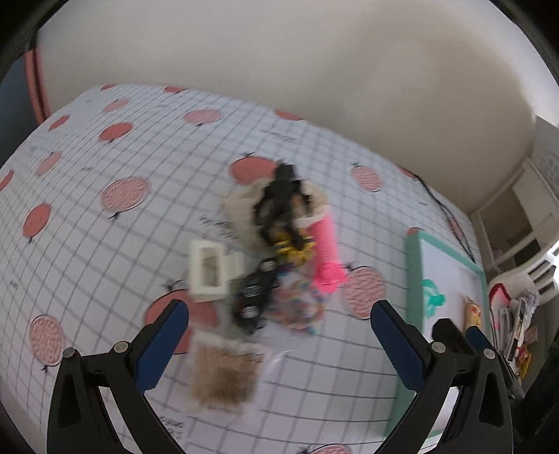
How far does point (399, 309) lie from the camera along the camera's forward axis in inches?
8.97

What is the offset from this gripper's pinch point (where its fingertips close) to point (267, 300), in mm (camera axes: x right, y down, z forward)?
(-10, 18, 51)

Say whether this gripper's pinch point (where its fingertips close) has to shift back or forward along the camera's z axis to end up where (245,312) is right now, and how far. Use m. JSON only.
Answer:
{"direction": "forward", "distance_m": 0.028}

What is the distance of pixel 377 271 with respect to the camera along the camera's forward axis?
0.814ft

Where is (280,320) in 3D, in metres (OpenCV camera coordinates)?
(0.002, 0.074, 0.186)

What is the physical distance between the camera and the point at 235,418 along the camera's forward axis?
114 millimetres

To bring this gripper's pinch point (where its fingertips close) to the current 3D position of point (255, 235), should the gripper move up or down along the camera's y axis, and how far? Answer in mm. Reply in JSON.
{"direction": "up", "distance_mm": 39}

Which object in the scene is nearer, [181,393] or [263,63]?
[181,393]

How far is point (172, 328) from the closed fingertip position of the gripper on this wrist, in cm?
6.8

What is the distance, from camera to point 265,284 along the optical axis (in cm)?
17.9

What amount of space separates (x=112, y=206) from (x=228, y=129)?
22.1 cm

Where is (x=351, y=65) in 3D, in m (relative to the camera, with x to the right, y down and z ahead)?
(0.154, -0.372, 0.324)

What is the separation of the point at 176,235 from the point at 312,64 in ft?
1.444

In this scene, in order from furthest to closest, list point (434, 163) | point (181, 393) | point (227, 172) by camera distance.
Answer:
point (434, 163) → point (227, 172) → point (181, 393)

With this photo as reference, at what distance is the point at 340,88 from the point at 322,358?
50.1 cm

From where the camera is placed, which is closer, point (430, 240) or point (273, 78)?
point (430, 240)

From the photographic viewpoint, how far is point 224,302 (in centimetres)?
18.8

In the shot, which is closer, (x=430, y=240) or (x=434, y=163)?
(x=430, y=240)

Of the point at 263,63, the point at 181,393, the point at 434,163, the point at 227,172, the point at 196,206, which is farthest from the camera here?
the point at 434,163

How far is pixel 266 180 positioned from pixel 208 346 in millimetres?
177

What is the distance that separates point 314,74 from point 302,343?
1.639ft

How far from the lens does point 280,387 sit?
6.28 inches

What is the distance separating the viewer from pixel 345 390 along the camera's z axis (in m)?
0.167

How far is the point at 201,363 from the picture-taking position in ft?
0.438

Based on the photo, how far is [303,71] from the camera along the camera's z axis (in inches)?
14.39

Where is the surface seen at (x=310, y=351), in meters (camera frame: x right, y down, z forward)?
(0.029, 0.106, 0.183)

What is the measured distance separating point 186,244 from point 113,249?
0.087 m
